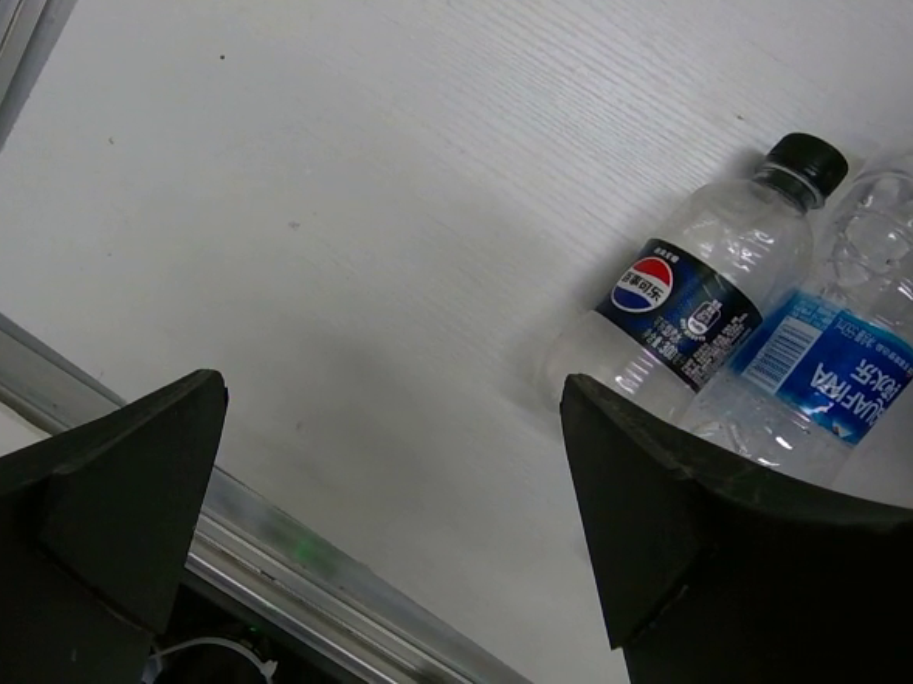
Q: Suppose a toy car drives from the Pepsi bottle at (698,292) straight to the photo's right side. Does it have to cross the middle of the photo?
A: No.
Q: Measuring the Aquafina bottle at (831,379)'s sideways offset from the gripper along the camera's right-to-left axis, is it negative or positive?
A: Negative.
